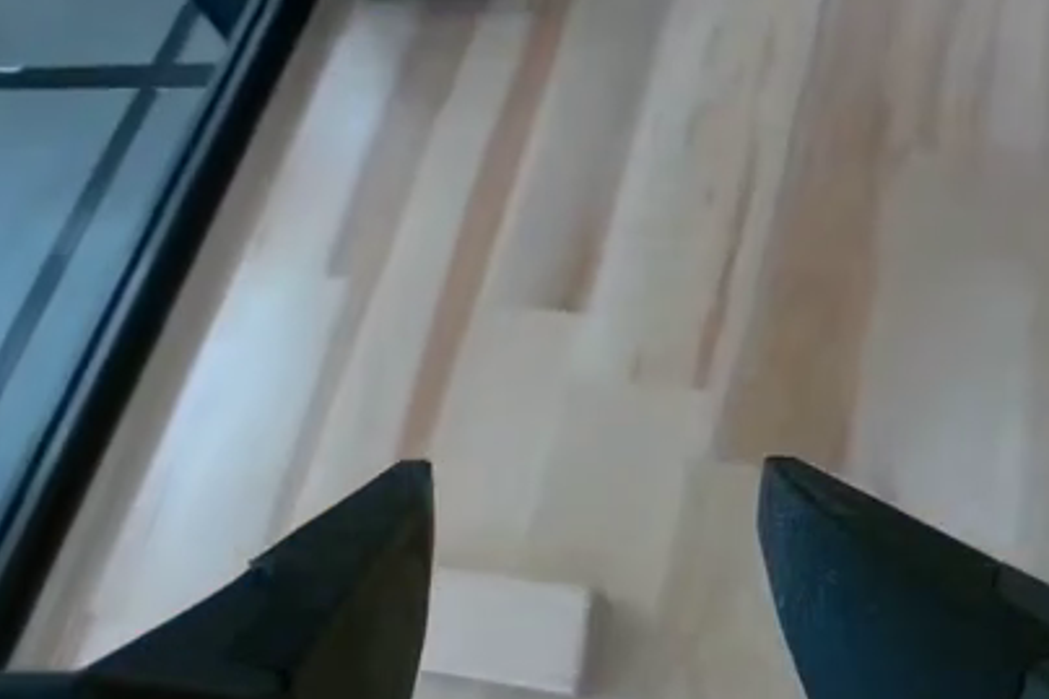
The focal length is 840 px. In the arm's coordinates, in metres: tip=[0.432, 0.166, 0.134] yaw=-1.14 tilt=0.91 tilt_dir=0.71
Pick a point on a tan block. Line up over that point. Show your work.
Tan block: at (505, 635)
Spot straight below the gripper: (745, 670)
Error right in the image ≈ -0.066 m
Error up in the image ≈ 0.012 m
Image right, in the arm's axes = (cos(yaw), sin(yaw)) = (cos(-1.14), sin(-1.14)) = (0.418, -0.909)
Image up, in the arm's axes = (-sin(yaw), cos(yaw)) = (0.909, 0.418)
Move = error right · image right + error up · image up = -0.066 · (0.418, -0.909) + 0.012 · (0.909, 0.418) = (-0.017, 0.065) m
Target = tip + move = (0.432, 0.166) + (-0.017, 0.065) = (0.415, 0.231) m
Distance to move = √((-0.017)² + 0.065²) = 0.067 m
Lined up before moving (within 0.02 m)? 0.067 ≥ 0.02, so no
